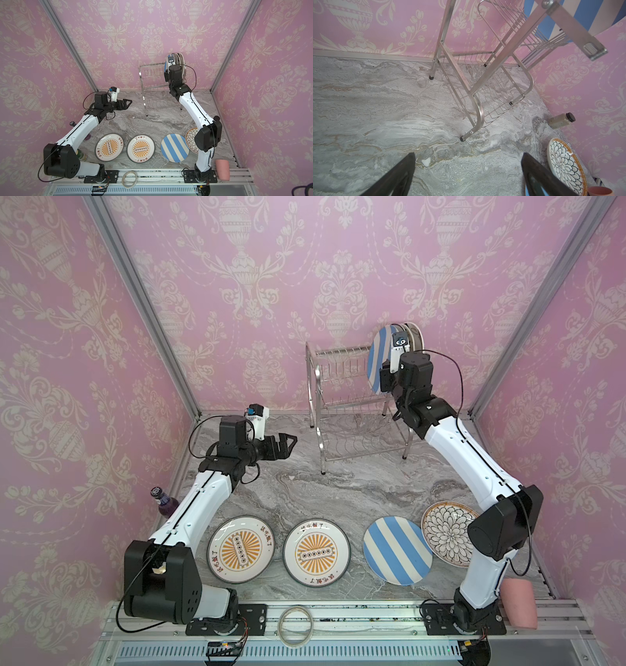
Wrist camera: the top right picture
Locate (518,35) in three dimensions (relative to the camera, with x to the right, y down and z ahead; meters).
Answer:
(0.065, -0.074, 0.144)

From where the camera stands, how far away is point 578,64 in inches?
23.47

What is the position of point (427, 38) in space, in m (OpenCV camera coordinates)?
(-0.144, -0.193, 0.394)

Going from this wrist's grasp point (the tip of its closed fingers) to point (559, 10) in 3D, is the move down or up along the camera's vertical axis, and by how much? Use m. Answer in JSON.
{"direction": "up", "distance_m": 0.135}

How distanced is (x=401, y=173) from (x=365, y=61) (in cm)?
38.6

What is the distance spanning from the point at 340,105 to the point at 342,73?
0.086m

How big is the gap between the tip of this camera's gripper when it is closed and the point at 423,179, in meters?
0.232

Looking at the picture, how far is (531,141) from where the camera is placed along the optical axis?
1.582 ft

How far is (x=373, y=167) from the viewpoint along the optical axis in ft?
0.751

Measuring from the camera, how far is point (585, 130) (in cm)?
59.9

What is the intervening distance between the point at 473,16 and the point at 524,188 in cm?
56.8

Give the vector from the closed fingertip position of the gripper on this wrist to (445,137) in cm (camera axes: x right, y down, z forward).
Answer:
(-6.7, 6.4, 23.0)

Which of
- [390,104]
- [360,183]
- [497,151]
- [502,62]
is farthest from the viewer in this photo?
[497,151]

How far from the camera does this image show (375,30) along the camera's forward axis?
0.316 m

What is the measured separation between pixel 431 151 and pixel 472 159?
0.123 meters

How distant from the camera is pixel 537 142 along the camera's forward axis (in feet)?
1.625

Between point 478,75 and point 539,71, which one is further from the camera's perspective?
point 539,71

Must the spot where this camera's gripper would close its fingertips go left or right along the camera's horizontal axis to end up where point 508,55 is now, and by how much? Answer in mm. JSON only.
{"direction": "right", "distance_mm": 60}

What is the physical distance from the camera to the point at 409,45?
390 millimetres

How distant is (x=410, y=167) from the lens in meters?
0.087

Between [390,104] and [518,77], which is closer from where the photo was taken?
[390,104]

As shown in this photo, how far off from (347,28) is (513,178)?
0.628 m

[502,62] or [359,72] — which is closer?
[502,62]

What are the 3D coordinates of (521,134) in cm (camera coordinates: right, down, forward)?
(22.9, 15.3, 47.3)

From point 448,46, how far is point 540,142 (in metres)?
0.567

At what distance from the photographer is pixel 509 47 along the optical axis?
0.522ft

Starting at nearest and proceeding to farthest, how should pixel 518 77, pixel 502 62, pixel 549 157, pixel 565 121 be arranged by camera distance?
pixel 502 62 < pixel 549 157 < pixel 565 121 < pixel 518 77
